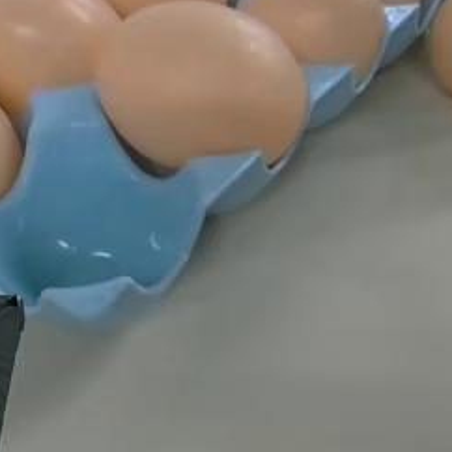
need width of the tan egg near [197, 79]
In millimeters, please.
44 mm
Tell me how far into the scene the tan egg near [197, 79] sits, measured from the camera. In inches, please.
5.9 in
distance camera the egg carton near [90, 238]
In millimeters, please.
157 mm
